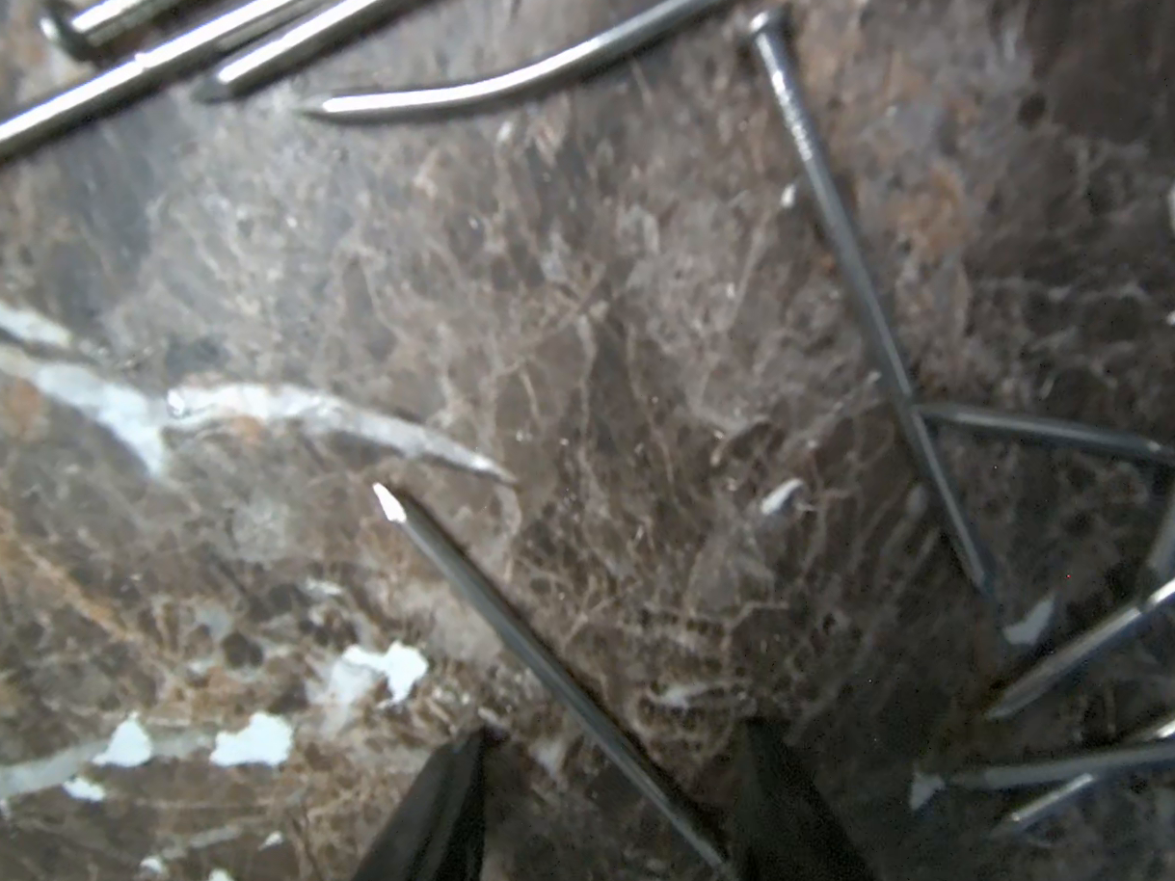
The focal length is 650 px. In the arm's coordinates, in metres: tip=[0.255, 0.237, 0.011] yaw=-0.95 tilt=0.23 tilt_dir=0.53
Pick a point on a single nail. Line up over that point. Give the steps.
Single nail: pixel (555, 680)
Spot straight below the gripper: (605, 758)
Error right in the image ≈ -0.008 m
Error up in the image ≈ 0.013 m
Image right, in the arm's axes = (cos(yaw), sin(yaw)) = (cos(-0.95), sin(-0.95)) = (0.582, -0.813)
Image up, in the arm's axes = (-sin(yaw), cos(yaw)) = (0.813, 0.582)
Move = error right × image right + error up × image up = -0.008 × (0.582, -0.813) + 0.013 × (0.813, 0.582) = (0.006, 0.014) m
New position = tip + move = (0.255, 0.237) + (0.006, 0.014) = (0.261, 0.251) m
Distance to move = √(0.006² + 0.014²) = 0.015 m
Lined up before the move (within 0.02 m)? 0.015 < 0.02, so yes
